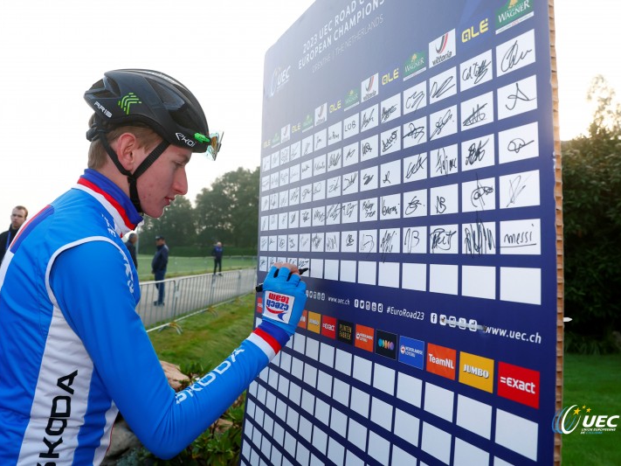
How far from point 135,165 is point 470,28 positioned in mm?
1377

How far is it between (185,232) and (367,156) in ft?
263

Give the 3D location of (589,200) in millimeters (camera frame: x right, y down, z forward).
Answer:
(5607, -651, 8435)

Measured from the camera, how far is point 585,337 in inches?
347

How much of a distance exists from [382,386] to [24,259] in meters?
1.51

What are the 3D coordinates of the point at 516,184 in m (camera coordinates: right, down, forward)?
(0.67, -0.16, 1.35)

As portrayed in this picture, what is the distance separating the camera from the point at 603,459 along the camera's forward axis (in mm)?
4237

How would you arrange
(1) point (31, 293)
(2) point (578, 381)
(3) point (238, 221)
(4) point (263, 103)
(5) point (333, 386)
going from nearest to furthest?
1. (1) point (31, 293)
2. (5) point (333, 386)
3. (4) point (263, 103)
4. (2) point (578, 381)
5. (3) point (238, 221)

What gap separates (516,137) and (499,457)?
1.05m

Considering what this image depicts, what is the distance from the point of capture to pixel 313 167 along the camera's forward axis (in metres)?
2.59

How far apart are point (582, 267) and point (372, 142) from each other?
8277mm

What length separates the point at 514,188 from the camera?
1.36 meters

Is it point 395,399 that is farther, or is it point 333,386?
point 333,386

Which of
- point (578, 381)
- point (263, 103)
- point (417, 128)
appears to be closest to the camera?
point (417, 128)

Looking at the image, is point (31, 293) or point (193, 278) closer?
point (31, 293)

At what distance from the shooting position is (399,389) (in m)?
1.79

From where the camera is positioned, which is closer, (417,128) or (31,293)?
(31,293)

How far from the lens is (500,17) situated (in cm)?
143

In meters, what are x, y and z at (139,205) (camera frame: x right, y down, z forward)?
(-0.70, -0.11, 1.67)

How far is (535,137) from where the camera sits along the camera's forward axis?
1.30 metres

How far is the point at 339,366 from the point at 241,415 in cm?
242

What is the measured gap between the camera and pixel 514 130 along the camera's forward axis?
137 cm

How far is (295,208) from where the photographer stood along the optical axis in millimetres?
2795
